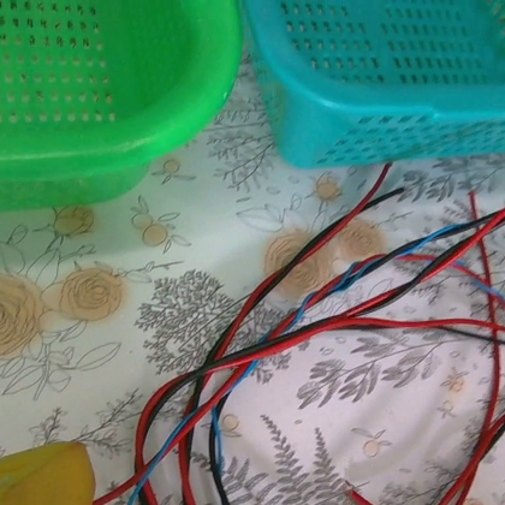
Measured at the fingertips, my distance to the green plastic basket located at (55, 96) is 247 mm.
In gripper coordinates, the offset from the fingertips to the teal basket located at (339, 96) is 7 mm to the right, 61 mm up and 114 mm forward.
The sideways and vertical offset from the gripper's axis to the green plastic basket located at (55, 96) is 140 mm to the left and 56 mm up.
